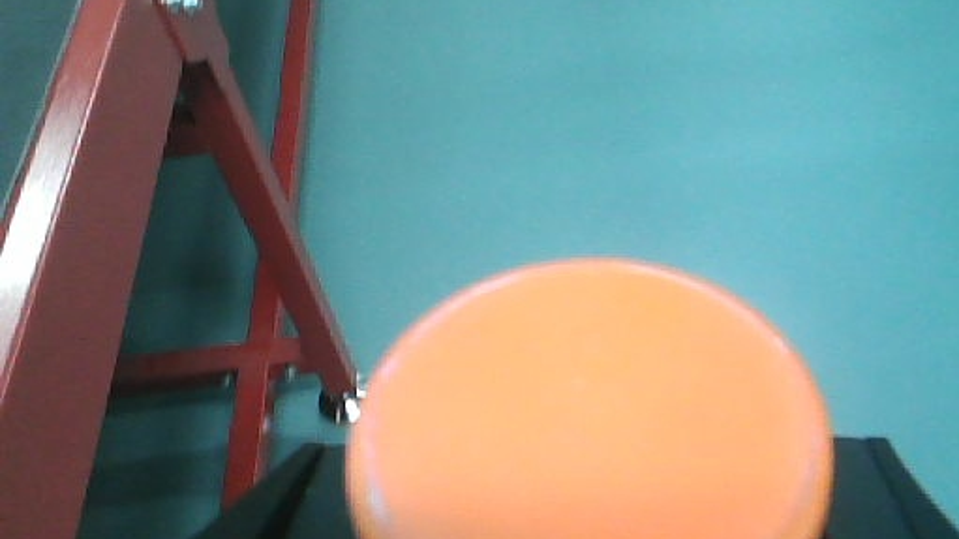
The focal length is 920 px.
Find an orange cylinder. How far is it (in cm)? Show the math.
Pixel: (590, 461)
Endpoints: (350, 493), (828, 493)
Span in pixels = 828 - 350 = 478 px
True span ~ 4.9 cm
Depth = focal length * true span / span in pixels = 920 * 4.9 / 478 = 9.4 cm
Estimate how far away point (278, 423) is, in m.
1.27
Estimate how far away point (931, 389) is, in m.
1.27
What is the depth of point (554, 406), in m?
0.10
